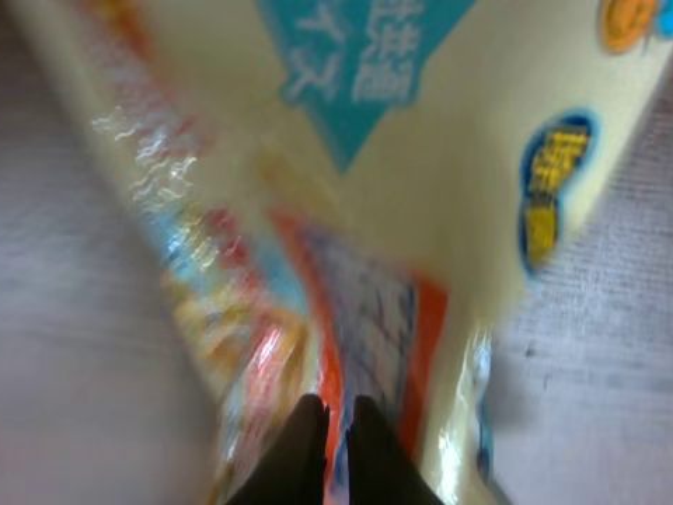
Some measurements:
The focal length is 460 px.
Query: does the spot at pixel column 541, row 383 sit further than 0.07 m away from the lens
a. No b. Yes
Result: b. Yes
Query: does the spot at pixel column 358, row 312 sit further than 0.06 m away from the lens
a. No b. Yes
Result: b. Yes
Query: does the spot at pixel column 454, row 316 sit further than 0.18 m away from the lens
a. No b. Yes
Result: a. No
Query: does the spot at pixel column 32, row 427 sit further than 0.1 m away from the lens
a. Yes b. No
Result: a. Yes
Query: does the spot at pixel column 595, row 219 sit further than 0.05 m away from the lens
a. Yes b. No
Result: a. Yes
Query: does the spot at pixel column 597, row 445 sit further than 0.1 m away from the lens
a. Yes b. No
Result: a. Yes
